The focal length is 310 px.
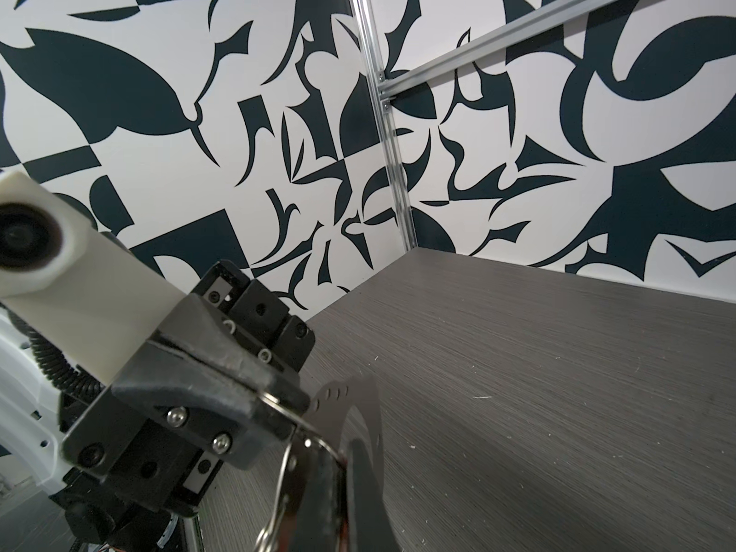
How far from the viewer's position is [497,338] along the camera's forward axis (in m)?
0.52

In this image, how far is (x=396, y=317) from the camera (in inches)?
25.37

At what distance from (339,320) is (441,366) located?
274 millimetres

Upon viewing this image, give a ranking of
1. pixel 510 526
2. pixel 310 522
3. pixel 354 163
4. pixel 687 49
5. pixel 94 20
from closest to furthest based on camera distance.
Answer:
1. pixel 310 522
2. pixel 510 526
3. pixel 687 49
4. pixel 94 20
5. pixel 354 163

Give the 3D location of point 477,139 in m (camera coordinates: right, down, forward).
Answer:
(0.227, -0.268, 0.673)

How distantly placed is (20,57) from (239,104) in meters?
0.31

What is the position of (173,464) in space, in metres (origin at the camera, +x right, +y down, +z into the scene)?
(-0.081, 0.073, 0.122)

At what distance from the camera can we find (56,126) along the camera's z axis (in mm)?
446

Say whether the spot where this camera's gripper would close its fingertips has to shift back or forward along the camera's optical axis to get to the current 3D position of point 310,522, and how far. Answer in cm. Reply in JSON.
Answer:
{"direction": "back", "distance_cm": 3.1}

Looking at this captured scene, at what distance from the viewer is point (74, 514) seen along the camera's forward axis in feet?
0.93

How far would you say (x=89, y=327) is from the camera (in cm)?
11.6

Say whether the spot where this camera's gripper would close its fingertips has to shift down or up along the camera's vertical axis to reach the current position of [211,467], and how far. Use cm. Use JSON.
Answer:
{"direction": "down", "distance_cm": 2.9}

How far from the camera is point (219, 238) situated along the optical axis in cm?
63.8

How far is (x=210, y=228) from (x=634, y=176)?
0.75 metres

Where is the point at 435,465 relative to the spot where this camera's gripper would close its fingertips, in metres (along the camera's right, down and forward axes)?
(0.085, 0.156, 0.272)

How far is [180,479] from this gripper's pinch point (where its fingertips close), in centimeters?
8.7

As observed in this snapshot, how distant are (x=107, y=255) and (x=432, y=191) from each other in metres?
0.78

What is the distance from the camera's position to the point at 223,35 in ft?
1.84

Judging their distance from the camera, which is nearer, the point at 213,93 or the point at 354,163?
the point at 213,93

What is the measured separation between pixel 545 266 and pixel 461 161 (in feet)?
0.91

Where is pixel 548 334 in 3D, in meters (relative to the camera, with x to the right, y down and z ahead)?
(0.276, 0.084, 0.498)

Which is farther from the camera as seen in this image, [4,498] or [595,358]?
[4,498]

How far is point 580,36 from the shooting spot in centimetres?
48.3

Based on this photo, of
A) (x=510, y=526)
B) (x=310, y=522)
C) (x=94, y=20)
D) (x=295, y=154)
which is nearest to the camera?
(x=310, y=522)

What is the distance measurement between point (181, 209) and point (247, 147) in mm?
179

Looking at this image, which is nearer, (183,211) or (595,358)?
(595,358)

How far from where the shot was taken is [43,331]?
10.4 centimetres
